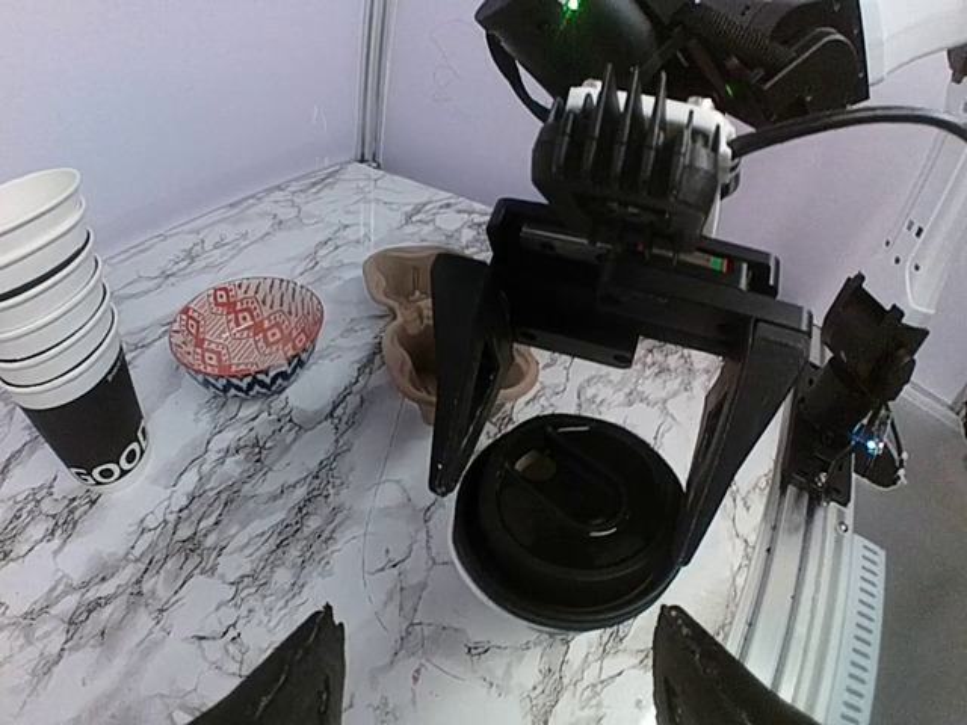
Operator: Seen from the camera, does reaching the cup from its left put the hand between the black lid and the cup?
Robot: No.
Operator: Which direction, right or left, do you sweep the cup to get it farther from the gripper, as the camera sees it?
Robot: Left.
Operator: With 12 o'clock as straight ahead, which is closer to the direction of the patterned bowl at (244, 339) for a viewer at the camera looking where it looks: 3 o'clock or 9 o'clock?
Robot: 9 o'clock.
